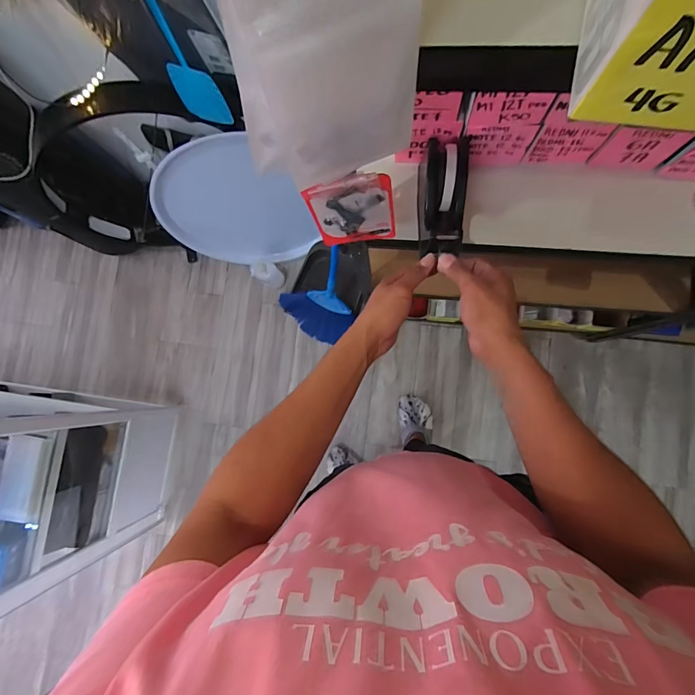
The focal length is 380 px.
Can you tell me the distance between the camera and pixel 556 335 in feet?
4.426

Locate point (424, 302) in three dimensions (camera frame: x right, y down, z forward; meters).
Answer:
(0.241, -0.141, 1.209)

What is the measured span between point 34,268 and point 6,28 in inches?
41.20

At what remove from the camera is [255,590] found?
0.687 feet

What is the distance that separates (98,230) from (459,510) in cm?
137.5

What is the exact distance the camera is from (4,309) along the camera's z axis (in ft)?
5.211

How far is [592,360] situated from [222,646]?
57.36 inches

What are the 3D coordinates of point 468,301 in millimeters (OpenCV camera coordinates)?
(137, -51, 435)

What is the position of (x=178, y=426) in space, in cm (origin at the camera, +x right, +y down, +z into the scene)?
(-61.8, 28.8, 141.0)

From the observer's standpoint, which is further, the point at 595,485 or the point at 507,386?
the point at 507,386

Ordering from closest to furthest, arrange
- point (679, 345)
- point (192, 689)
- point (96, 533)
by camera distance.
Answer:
1. point (192, 689)
2. point (96, 533)
3. point (679, 345)

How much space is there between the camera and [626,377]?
1.323 meters

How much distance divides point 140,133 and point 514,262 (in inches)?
44.01

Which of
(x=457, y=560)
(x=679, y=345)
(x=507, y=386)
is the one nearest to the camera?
(x=457, y=560)

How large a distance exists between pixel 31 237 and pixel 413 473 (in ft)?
6.251

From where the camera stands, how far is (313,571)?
0.217 m

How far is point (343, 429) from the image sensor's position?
1.429 m

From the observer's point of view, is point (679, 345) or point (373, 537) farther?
point (679, 345)

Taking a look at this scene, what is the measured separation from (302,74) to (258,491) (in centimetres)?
33.3

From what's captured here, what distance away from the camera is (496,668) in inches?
6.28

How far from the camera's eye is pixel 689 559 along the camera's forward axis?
31.1 cm

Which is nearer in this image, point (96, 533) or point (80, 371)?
point (96, 533)

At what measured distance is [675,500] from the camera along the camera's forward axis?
1.286 meters
